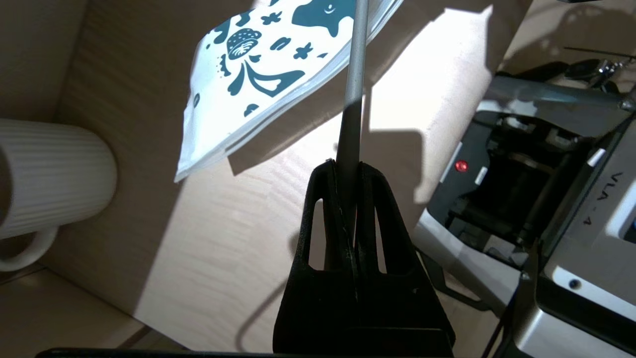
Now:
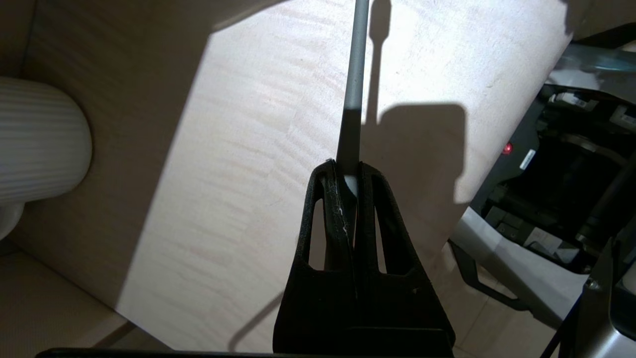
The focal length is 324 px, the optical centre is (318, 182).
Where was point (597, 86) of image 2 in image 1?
[532, 113]
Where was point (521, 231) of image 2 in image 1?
[480, 239]
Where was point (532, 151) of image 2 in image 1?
[485, 168]
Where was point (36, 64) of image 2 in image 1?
[69, 110]
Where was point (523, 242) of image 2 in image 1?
[483, 249]
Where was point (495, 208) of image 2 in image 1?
[456, 219]
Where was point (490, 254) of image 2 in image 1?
[454, 261]
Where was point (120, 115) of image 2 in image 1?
[143, 151]
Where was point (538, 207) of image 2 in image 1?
[494, 217]
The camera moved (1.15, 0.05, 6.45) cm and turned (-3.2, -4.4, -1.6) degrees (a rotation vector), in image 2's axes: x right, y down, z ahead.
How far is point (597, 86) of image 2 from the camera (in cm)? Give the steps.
Same point in image 1: (532, 113)
Lens distortion: small
Without the rotation = (532, 113) rotated by (3.2, 4.4, 1.6) degrees = (575, 96)
Disparity in x = 575 - 597 = -22 px
Pixels from centre = 575 - 318 = 257 px
Depth = (focal length * move right - pixels from centre * move ahead) / disparity = (324 * 1.15 - 257 * 6.45) / (-22) = (372.6 - 1657.65) / (-22) = -1285.05 / (-22) = 58.4 cm
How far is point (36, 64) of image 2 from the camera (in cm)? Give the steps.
Same point in image 1: (69, 110)
Lens distortion: small
Without the rotation = (69, 110) rotated by (3.2, 4.4, 1.6) degrees = (106, 89)
Disparity in x = 106 - 36 = 70 px
Pixels from centre = 106 - 318 = -212 px
Depth = (focal length * move right - pixels from centre * move ahead) / disparity = (324 * 1.15 - (-212) * 6.45) / 70 = (372.6 - (-1367.4)) / 70 = 1740 / 70 = 24.9 cm
